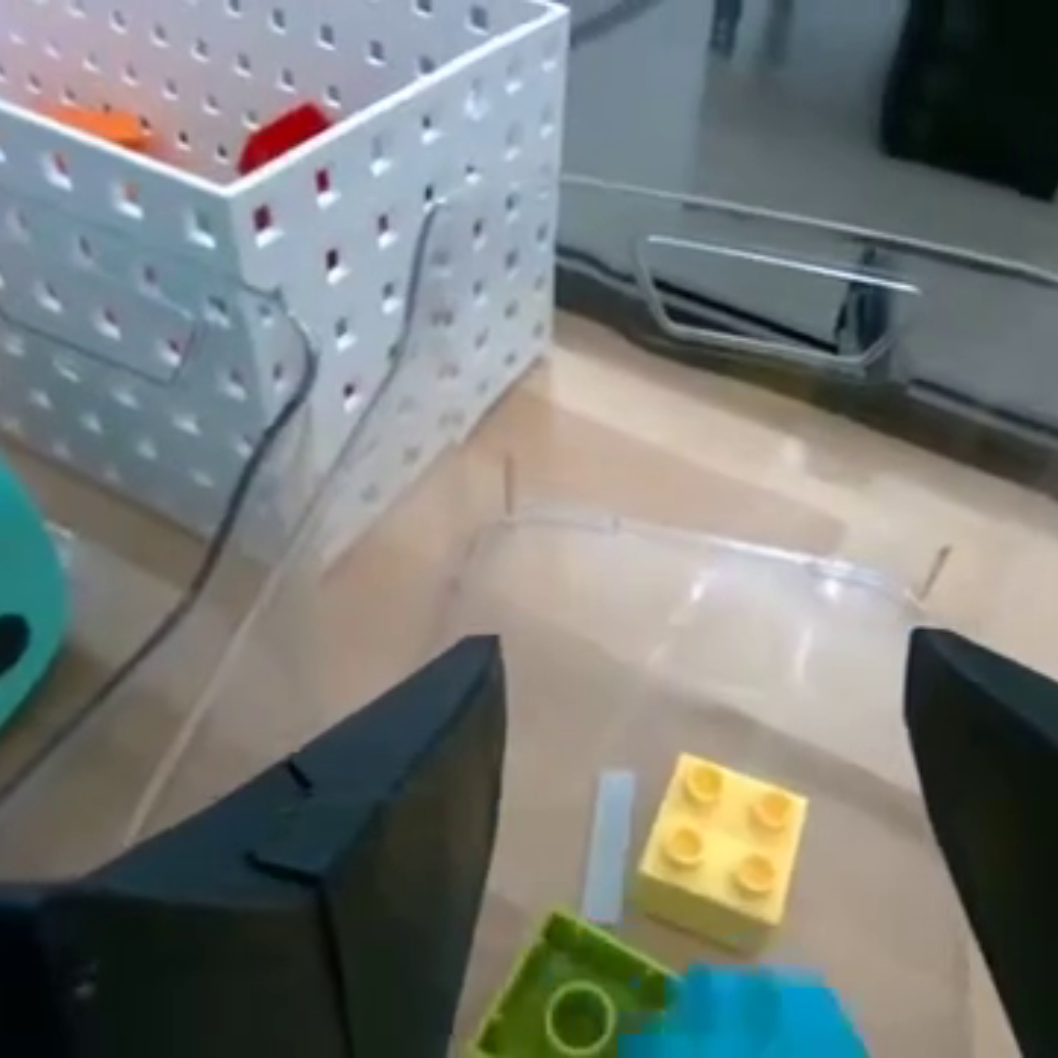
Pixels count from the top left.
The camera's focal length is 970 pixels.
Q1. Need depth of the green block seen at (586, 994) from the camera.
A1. 7.3 inches or so.

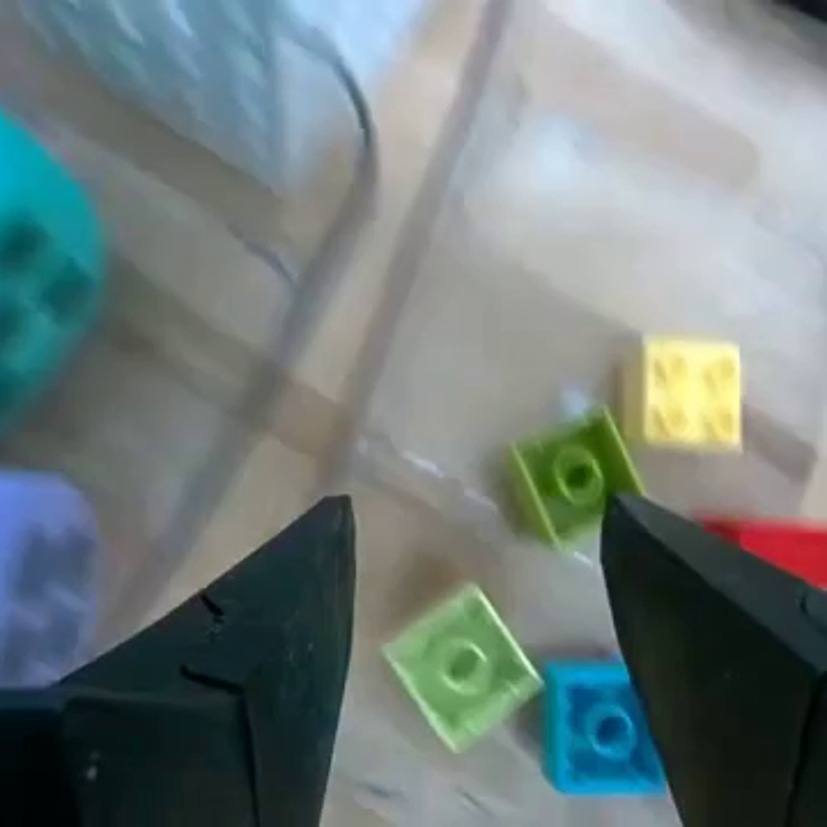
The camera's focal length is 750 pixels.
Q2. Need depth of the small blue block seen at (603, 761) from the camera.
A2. 8.5 inches or so.

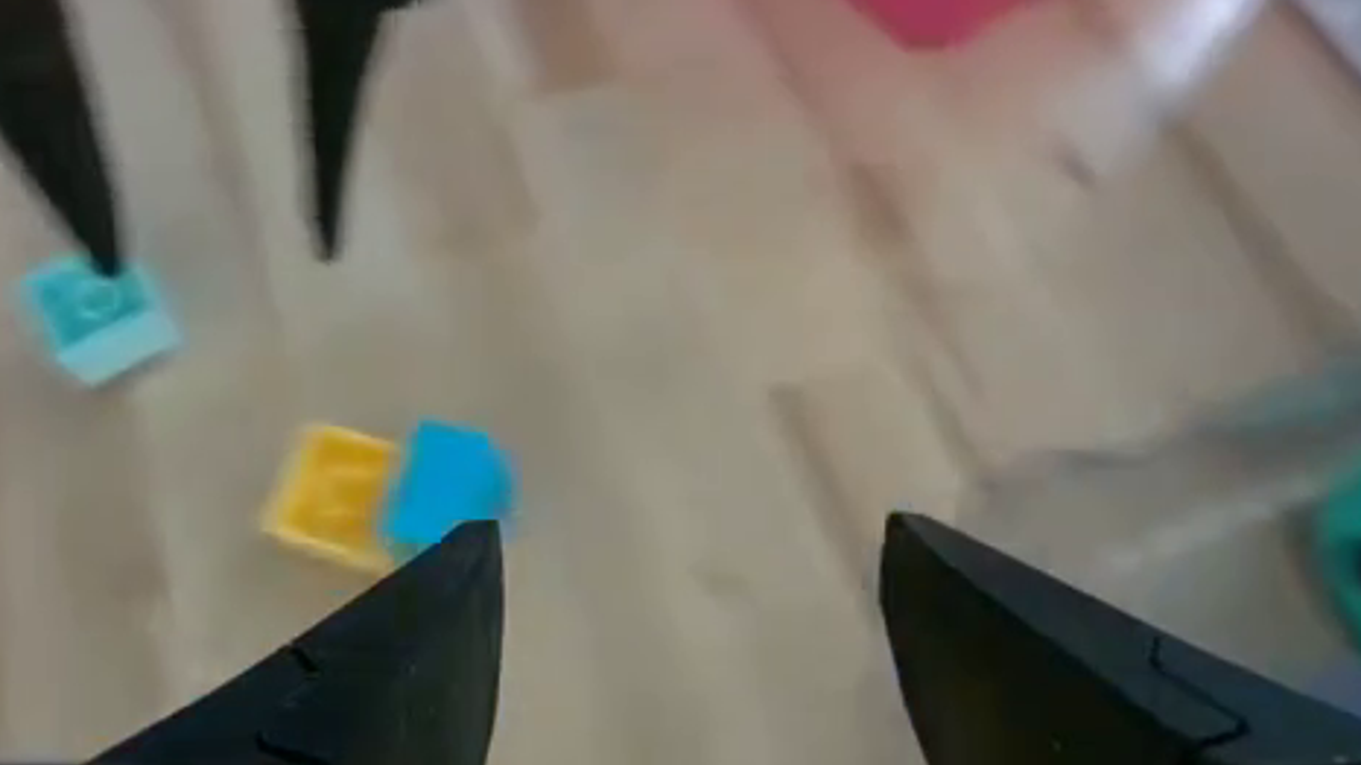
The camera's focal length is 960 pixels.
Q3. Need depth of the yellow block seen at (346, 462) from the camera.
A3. 9.9 inches or so.

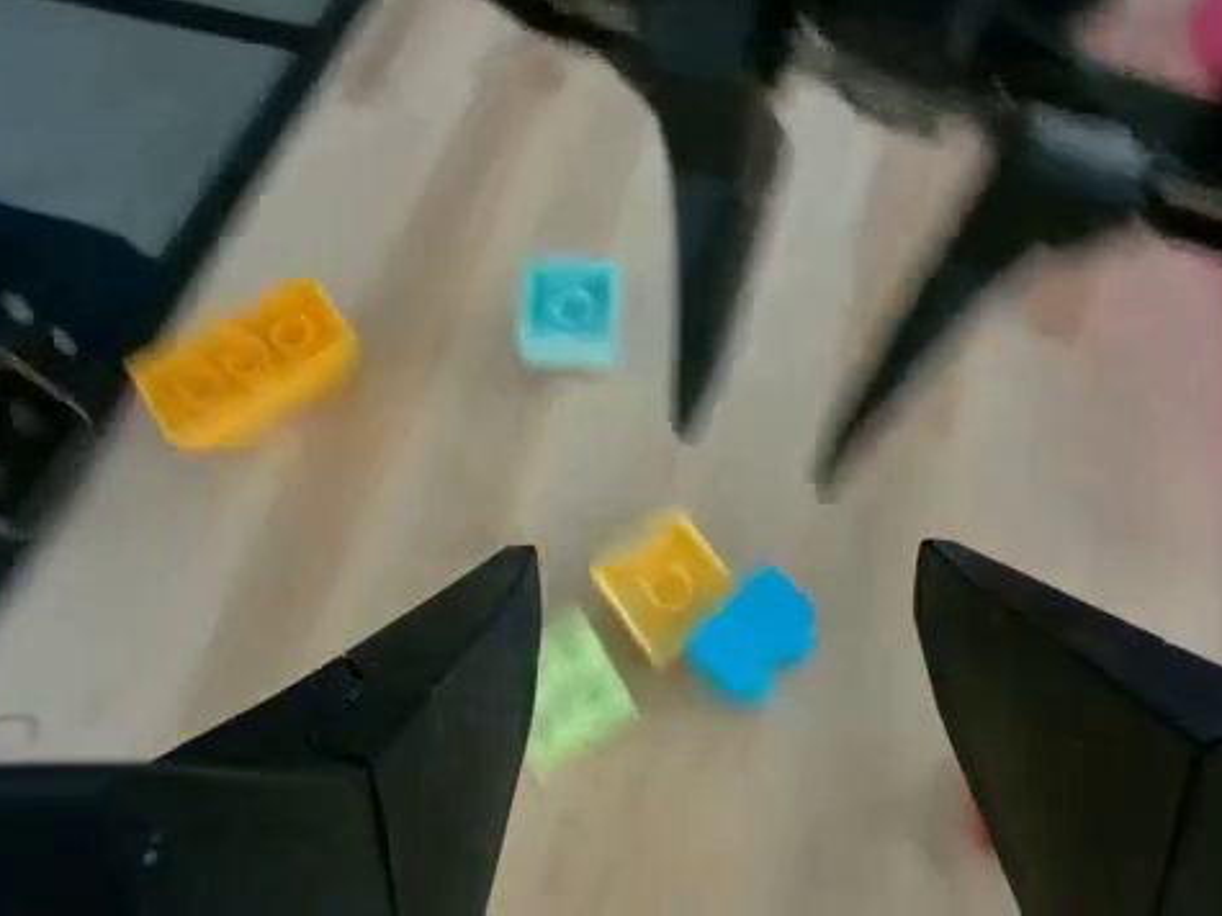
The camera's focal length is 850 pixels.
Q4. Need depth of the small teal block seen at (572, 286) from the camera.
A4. 11.0 inches or so.

